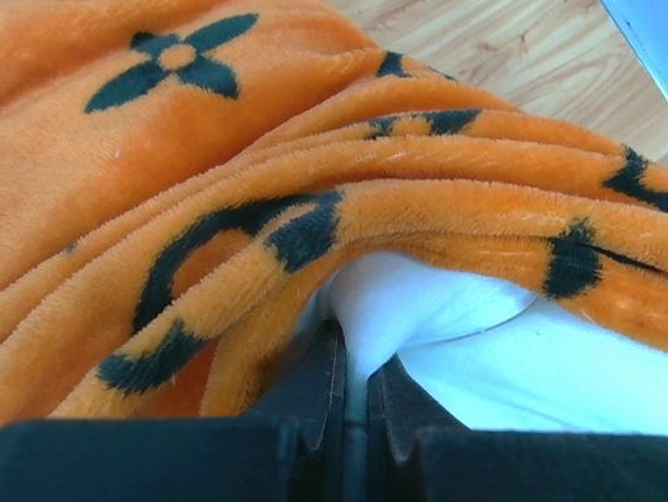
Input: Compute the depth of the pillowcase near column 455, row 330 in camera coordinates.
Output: It's 14.0 centimetres away.
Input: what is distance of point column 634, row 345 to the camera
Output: That's 14.8 centimetres.
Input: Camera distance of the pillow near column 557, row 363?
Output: Maybe 14.7 centimetres.
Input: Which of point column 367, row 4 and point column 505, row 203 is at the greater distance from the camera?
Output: That's point column 367, row 4.
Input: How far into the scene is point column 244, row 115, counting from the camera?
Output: 21.8 centimetres.
